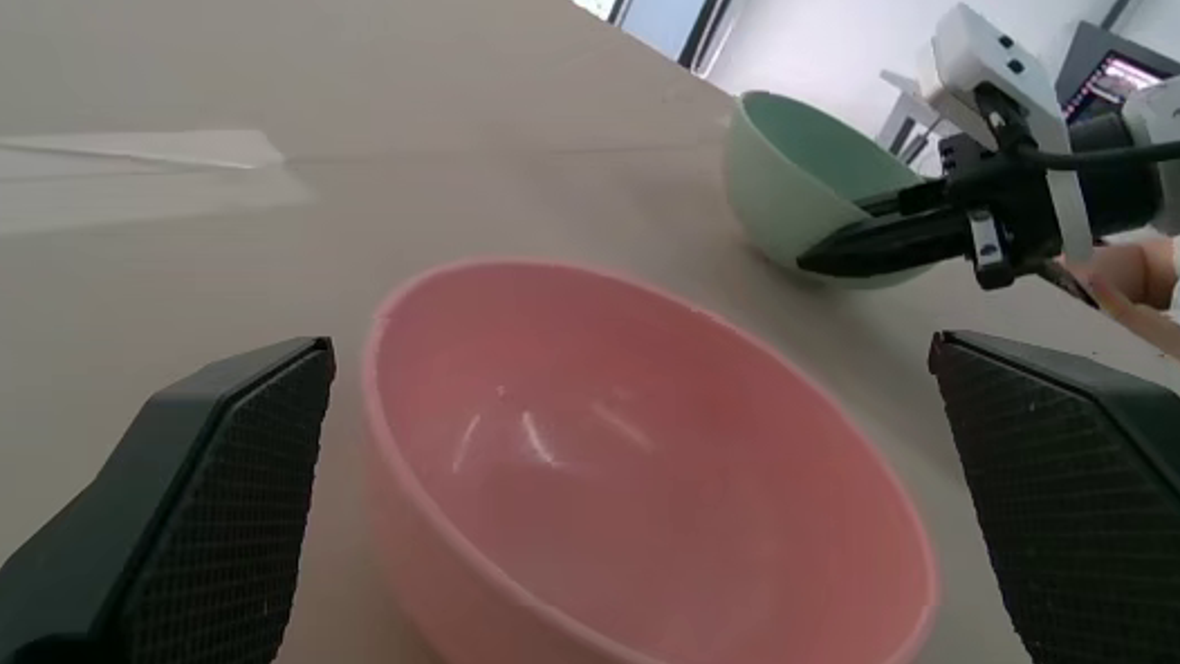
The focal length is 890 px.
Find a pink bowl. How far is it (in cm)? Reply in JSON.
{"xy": [640, 530], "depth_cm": 25.2}
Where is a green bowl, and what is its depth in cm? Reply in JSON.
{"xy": [815, 191], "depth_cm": 42.0}
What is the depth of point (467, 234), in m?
0.375
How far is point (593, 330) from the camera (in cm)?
27.8
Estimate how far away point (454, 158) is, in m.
0.439
